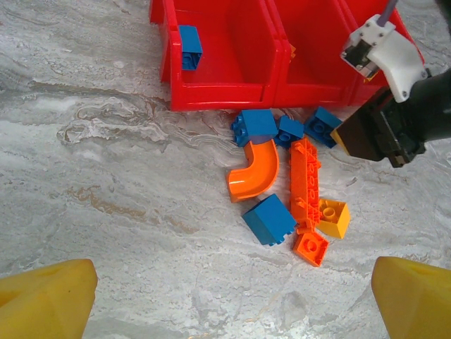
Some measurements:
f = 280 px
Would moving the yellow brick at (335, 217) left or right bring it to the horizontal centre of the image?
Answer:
Left.
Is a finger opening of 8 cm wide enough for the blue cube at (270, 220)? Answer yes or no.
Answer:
Yes.
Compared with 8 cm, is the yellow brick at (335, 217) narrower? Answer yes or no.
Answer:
Yes.
